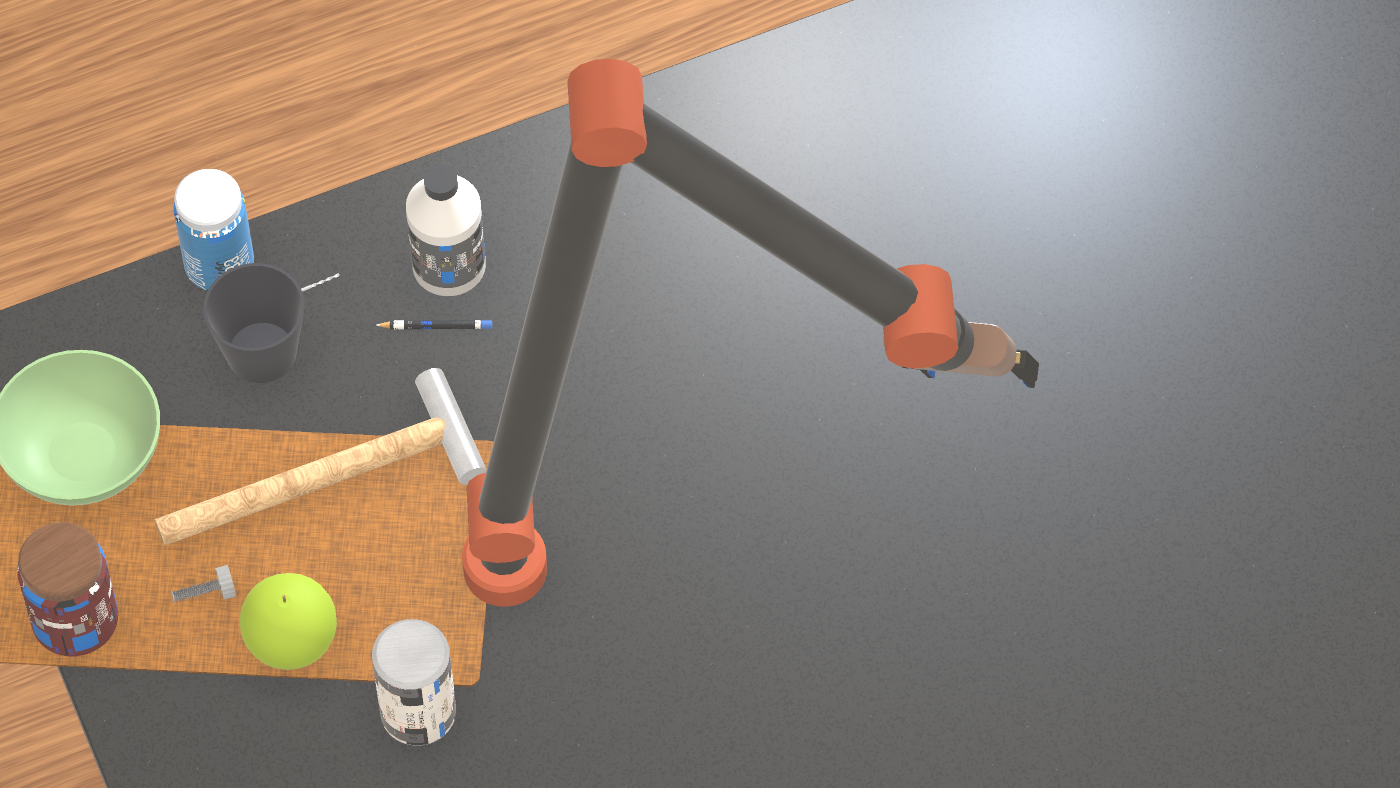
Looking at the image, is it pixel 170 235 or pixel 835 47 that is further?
pixel 170 235

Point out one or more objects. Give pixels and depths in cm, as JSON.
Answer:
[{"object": "jar", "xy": [67, 589], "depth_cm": 425.3}, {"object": "hammer", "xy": [342, 465], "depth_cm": 442.0}]

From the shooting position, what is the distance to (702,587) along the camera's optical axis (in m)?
4.389

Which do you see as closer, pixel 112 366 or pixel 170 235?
pixel 112 366

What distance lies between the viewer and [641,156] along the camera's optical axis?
12.269ft

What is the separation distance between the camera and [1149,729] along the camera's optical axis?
4.320 metres

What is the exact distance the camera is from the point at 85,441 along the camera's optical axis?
4456 mm

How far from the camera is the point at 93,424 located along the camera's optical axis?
446.4 cm

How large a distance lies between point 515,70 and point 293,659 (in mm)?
1244

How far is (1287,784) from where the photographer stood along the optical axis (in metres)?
4.294

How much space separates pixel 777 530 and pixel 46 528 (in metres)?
0.647

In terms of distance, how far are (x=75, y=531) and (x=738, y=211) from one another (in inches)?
31.72

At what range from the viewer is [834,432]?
4463 millimetres

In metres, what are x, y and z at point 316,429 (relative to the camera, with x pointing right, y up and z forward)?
(-0.345, -0.032, 4.468)

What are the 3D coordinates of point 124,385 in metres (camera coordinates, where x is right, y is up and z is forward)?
(-0.516, 0.008, 4.453)

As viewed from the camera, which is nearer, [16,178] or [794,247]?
[794,247]

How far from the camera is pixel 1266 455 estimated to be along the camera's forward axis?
4.449m

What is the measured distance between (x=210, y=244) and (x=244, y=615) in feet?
1.184
